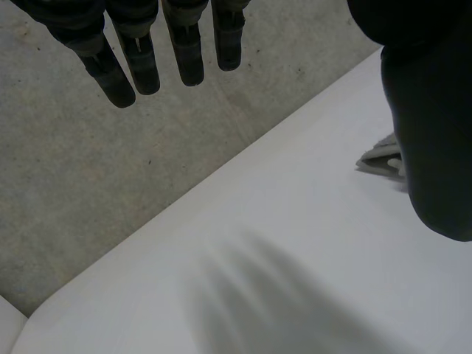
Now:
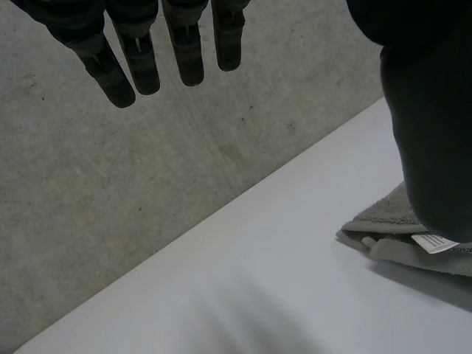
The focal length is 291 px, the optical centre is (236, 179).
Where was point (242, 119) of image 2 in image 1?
[248, 64]
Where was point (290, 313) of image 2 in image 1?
[315, 237]
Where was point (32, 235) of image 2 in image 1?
[45, 192]
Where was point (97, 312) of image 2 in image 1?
[117, 261]
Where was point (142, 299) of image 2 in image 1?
[160, 245]
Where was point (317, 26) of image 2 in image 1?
out of view
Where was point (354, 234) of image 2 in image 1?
[376, 161]
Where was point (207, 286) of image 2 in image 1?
[225, 226]
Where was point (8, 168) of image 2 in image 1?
[12, 124]
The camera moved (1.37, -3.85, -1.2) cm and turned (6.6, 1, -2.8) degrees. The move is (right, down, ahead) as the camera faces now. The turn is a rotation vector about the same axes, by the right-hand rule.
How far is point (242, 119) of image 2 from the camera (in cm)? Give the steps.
Same point in image 1: (248, 64)
Lens distortion: small
With the camera's turn undone = (248, 64) rotated by (-6.6, -1, 2.8) degrees = (247, 102)
Disparity in y = 102 - 119 = -17 px
Pixels from centre = 102 - 179 = -77 px
Depth = (focal length · move down - pixels from centre · move ahead) / disparity = (291 · (-3.85) - (-77) · (-1.2)) / (-17) = (-1120.35 - 92.4) / (-17) = -1212.75 / (-17) = 71.3 cm
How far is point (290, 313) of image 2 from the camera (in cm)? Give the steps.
Same point in image 1: (315, 237)
Lens distortion: small
With the camera's turn undone = (315, 237) rotated by (-6.6, -1, 2.8) degrees = (308, 276)
Disparity in y = 276 - 313 = -37 px
Pixels from centre = 276 - 179 = 97 px
Depth = (focal length · move down - pixels from centre · move ahead) / disparity = (291 · (-3.85) - 97 · (-1.2)) / (-37) = (-1120.35 - (-116.4)) / (-37) = -1003.95 / (-37) = 27.1 cm
